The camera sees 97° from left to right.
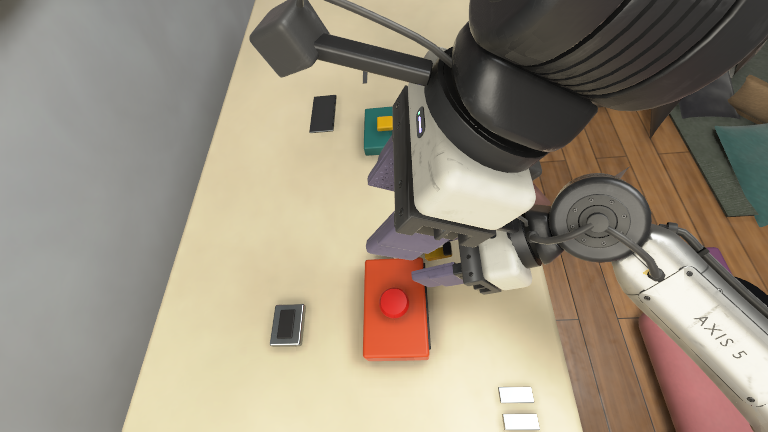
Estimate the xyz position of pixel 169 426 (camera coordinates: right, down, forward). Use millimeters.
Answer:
(-252, 247, 403)

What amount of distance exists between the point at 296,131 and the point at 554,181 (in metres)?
1.392

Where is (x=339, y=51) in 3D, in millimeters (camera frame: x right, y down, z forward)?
(-20, -73, 153)

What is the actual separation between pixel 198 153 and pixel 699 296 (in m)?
1.249

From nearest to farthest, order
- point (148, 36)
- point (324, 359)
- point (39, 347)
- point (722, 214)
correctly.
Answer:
point (324, 359), point (39, 347), point (148, 36), point (722, 214)

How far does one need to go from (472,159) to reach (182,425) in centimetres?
46.0

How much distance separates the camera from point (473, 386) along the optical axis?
1.277 ft

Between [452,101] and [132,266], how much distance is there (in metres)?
0.970

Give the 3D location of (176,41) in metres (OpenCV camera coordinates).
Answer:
(-0.639, -0.538, 1.058)

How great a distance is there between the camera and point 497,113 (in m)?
0.135

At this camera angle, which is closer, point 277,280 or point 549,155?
point 277,280

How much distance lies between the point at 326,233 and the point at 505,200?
0.377 metres

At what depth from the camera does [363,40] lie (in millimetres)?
718

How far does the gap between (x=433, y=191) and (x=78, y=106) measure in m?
0.915

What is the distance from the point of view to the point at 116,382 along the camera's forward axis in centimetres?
78.4

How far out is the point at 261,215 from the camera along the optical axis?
0.533 meters

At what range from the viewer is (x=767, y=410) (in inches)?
9.91

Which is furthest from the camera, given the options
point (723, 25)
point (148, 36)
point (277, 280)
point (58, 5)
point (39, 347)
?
point (148, 36)

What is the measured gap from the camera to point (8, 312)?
1.925ft

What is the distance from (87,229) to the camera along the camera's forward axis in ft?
2.416

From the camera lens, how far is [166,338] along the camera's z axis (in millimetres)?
455

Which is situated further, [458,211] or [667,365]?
[667,365]

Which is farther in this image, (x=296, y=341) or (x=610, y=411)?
(x=610, y=411)
